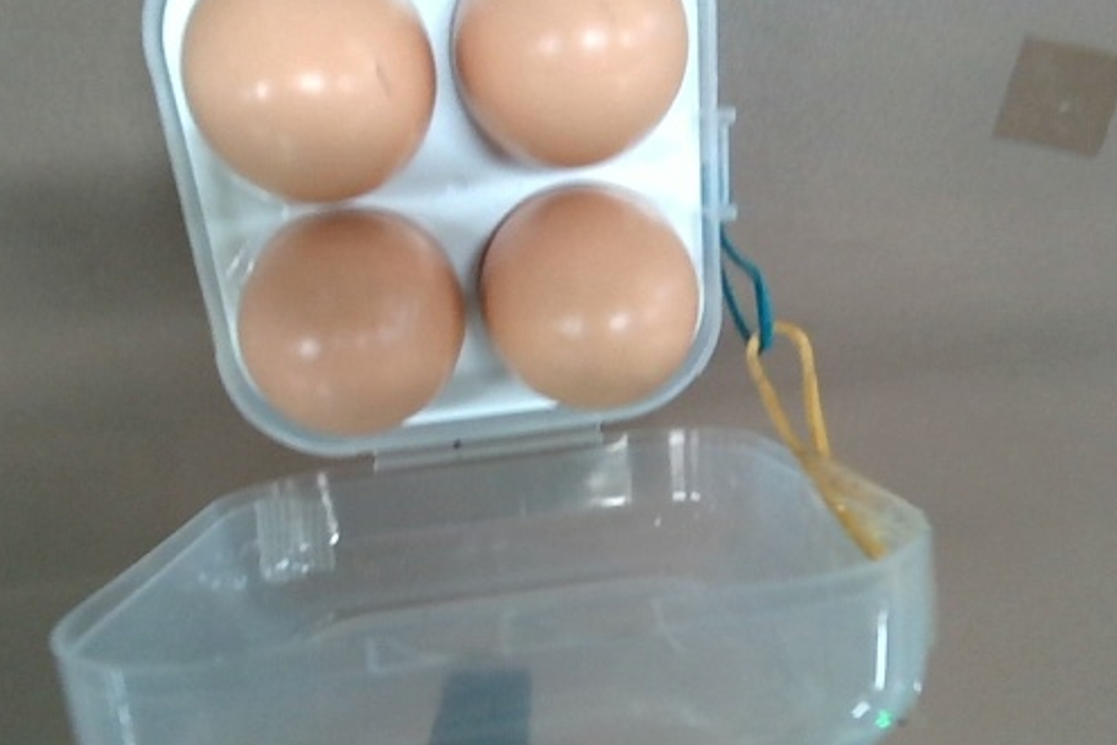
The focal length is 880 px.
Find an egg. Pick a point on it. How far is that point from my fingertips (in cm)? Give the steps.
Where the fingertips would meet: at (489, 724), depth: about 16.4 cm
Egg: at (308, 68), depth: about 13.8 cm
Ahead = object depth - fingertip depth = 13.8 - 16.4 = -2.6 cm
Right of the fingertips: about -2.7 cm
Down from the fingertips: about -11.4 cm
Total distance = sqrt(ahead^2 + right^2 + down^2) = sqrt((-2.6)^2 + (-2.7)^2 + (-11.4)^2) = 12.0 cm
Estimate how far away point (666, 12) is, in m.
0.144
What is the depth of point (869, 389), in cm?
23.4
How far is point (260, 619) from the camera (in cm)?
16.4
